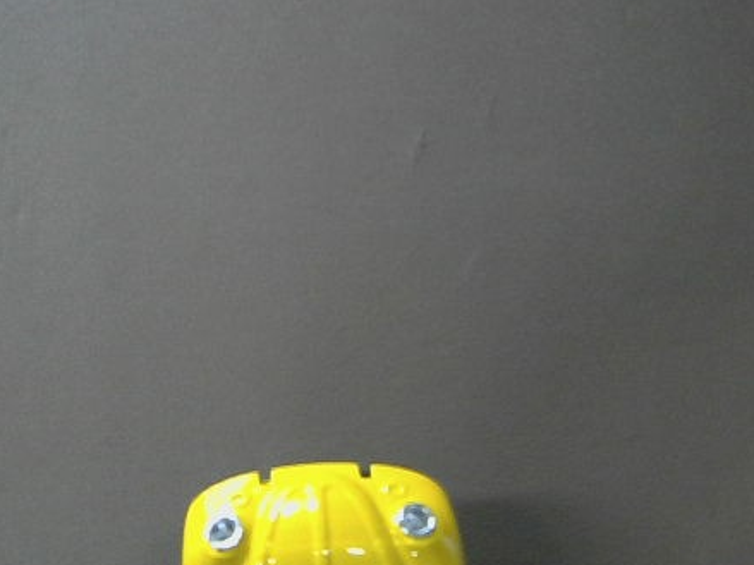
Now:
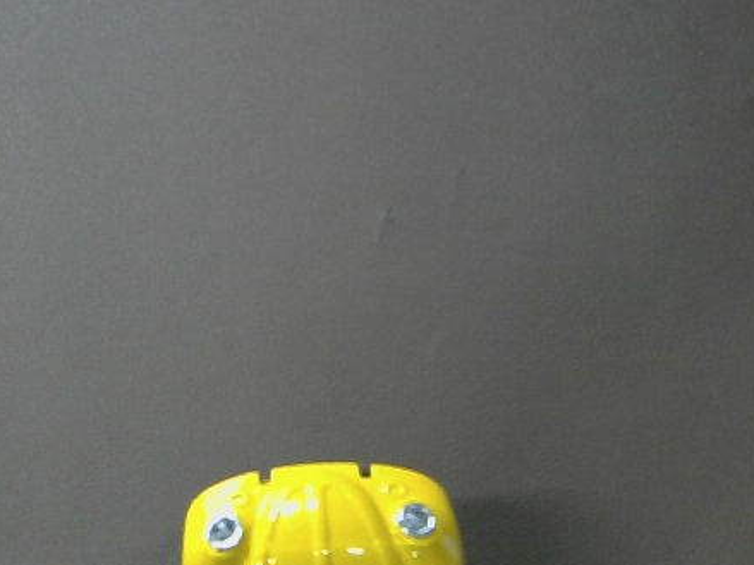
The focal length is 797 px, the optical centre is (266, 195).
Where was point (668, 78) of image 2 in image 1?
[701, 3]
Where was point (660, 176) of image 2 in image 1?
[693, 99]
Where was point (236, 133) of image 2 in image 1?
[270, 61]
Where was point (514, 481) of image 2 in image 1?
[548, 398]
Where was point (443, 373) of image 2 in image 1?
[478, 294]
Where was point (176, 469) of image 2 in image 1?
[212, 388]
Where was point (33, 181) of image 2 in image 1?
[70, 110]
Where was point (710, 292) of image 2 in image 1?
[743, 213]
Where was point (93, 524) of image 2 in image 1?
[132, 442]
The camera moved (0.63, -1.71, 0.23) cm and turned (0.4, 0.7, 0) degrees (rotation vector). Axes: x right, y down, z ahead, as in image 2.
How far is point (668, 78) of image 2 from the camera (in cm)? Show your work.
Match in image 1: (701, 3)
Lens distortion: small
Without the rotation = (701, 3) rotated by (-0.4, -0.7, 0) degrees = (688, 10)
Shift in y = 10 - 78 = -68 px
Pixels from centre = 10 - 195 = -185 px
Depth = (focal length * move down - pixels from centre * move ahead) / shift = (797 * (-1.71) - (-185) * 0.23) / (-68) = (-1362.87 - (-42.55)) / (-68) = -1320.32 / (-68) = 19.4 cm
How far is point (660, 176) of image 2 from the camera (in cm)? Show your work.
Match in image 1: (693, 99)
Lens distortion: small
Without the rotation = (693, 99) rotated by (-0.4, -0.7, 0) degrees = (680, 105)
Shift in y = 105 - 176 = -71 px
Pixels from centre = 105 - 195 = -90 px
Depth = (focal length * move down - pixels from centre * move ahead) / shift = (797 * (-1.71) - (-90) * 0.23) / (-71) = (-1362.87 - (-20.7)) / (-71) = -1342.17 / (-71) = 18.9 cm
